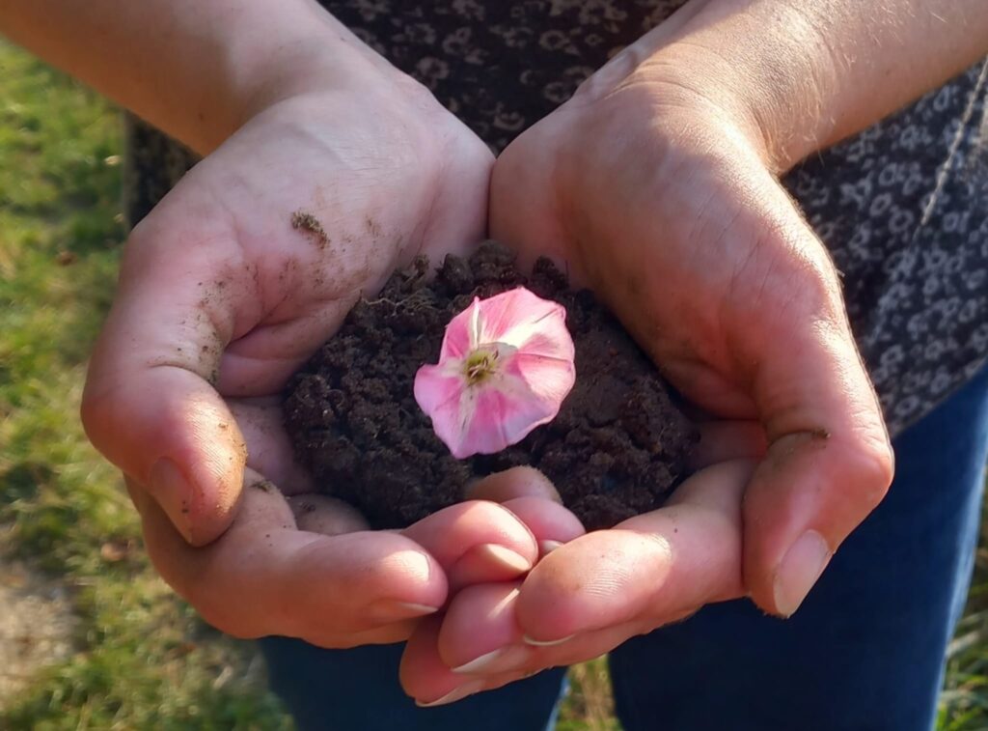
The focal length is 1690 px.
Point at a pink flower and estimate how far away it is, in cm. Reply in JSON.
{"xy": [498, 372], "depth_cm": 37.5}
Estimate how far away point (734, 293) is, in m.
0.354
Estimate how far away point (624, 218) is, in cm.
37.7
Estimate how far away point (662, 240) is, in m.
0.367
